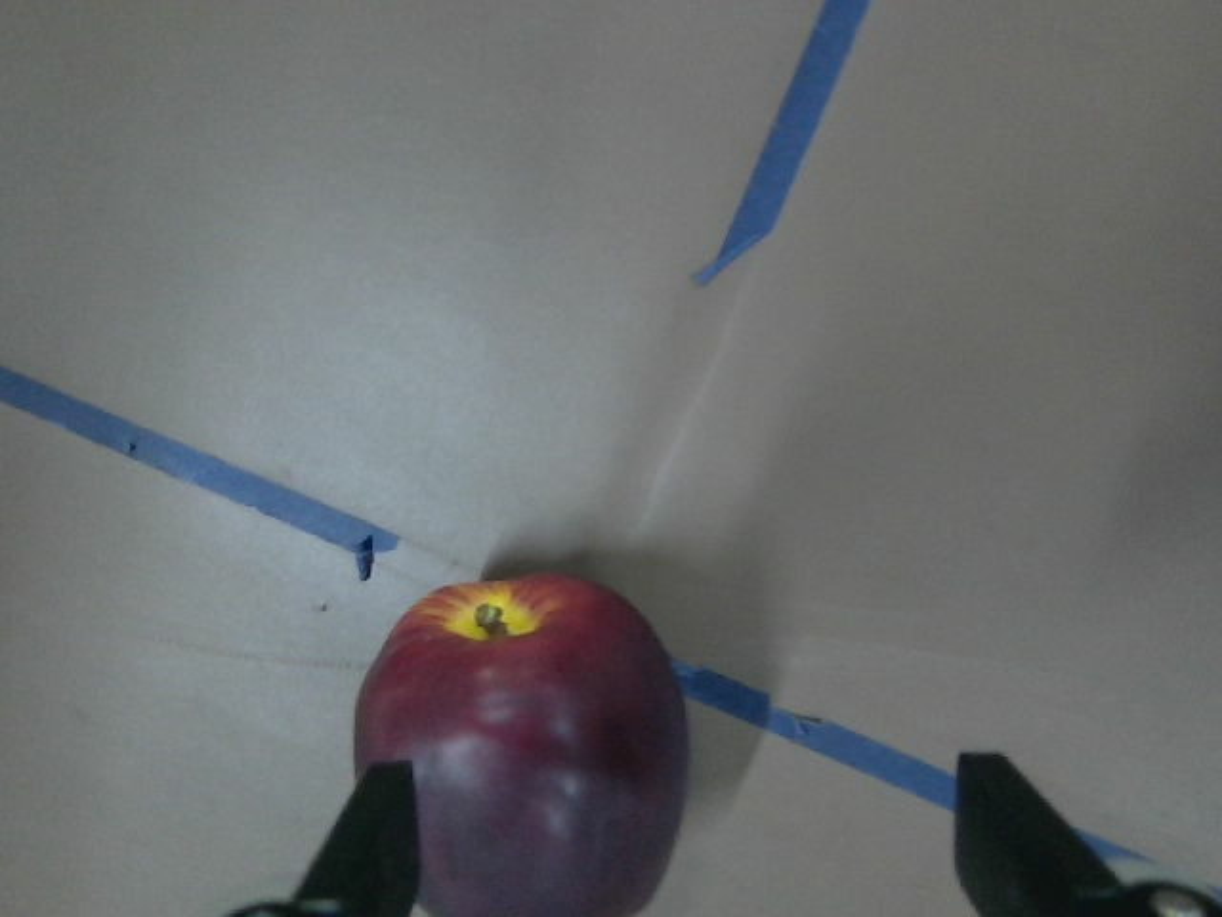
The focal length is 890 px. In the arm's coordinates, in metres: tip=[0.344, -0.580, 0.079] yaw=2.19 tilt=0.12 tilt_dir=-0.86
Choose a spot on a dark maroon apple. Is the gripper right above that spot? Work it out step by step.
Dark maroon apple: at (527, 696)
Going straight down, the gripper lands at: (696, 636)
Offset right in the image ≈ -0.033 m
Offset up in the image ≈ 0.006 m (measured in the arm's xy plane; from this camera angle, the point appears below the landing spot)
Image right, in the arm's axes = (cos(yaw), sin(yaw)) = (cos(2.19), sin(2.19)) = (-0.580, 0.814)
Image up, in the arm's axes = (-sin(yaw), cos(yaw)) = (-0.814, -0.580)
Move = offset right · image right + offset up · image up = -0.033 · (-0.580, 0.814) + 0.006 · (-0.814, -0.580) = (0.014, -0.030) m
Target = tip + move = (0.344, -0.580) + (0.014, -0.030) = (0.358, -0.610) m
Length of the move = √(0.014² + (-0.030)²) = 0.033 m
Lined up (within 0.02 m)? 0.033 ≥ 0.02, so no
